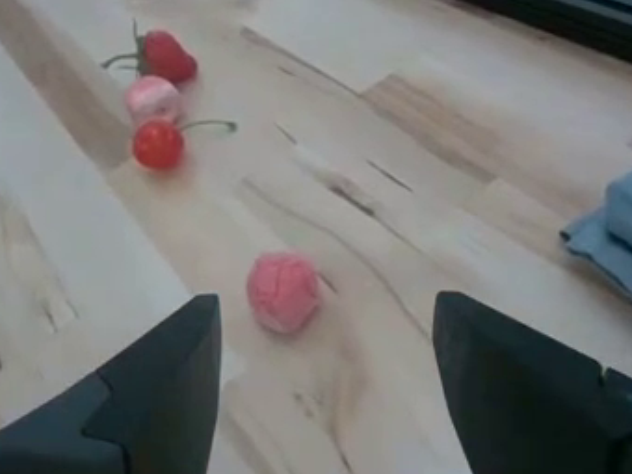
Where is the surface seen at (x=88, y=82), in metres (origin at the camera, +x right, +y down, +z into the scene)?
(-0.148, -0.100, 0.378)

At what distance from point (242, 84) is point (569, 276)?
206 millimetres

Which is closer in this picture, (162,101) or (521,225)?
(521,225)

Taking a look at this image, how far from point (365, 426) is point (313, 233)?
0.088 meters

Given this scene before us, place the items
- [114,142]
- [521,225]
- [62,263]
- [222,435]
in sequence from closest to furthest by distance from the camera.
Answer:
[222,435], [521,225], [62,263], [114,142]

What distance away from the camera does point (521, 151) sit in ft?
0.879

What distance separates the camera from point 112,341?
24.2cm

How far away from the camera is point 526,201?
0.250 m

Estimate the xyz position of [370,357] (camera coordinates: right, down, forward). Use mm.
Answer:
(19, 43, 217)

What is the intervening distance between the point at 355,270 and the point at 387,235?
0.022 m

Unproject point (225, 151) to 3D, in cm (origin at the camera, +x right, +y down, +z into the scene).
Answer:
(-4.7, -4.4, 30.6)

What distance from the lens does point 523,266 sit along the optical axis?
23.1cm

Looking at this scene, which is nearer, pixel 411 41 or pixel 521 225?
pixel 521 225

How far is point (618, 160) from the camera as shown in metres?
0.255

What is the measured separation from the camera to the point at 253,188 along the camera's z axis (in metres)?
0.285

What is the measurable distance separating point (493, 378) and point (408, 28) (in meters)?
0.297

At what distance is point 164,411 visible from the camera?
6.9cm

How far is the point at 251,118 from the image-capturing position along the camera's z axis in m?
0.320

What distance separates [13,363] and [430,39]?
0.264m

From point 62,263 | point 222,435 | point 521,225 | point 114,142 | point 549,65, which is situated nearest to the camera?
point 222,435

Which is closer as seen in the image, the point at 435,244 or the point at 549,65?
the point at 435,244

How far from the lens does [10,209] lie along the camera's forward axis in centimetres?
31.0
